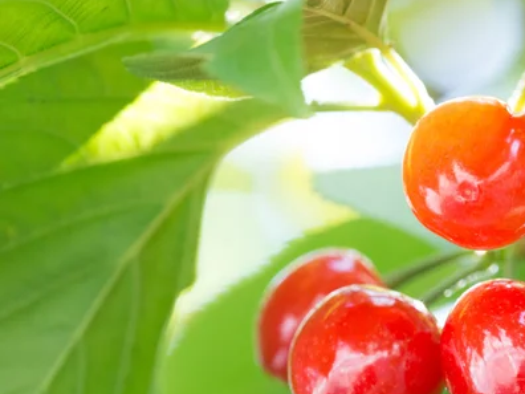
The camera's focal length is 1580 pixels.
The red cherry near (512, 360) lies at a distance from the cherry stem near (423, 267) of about 42 millimetres.
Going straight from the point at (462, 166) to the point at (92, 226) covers 72 millimetres.
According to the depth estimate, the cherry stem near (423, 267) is 237 millimetres from the camera.
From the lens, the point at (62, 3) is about 199 millimetres away.
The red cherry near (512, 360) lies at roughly 197 millimetres from the camera.
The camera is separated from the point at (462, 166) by 193 millimetres.
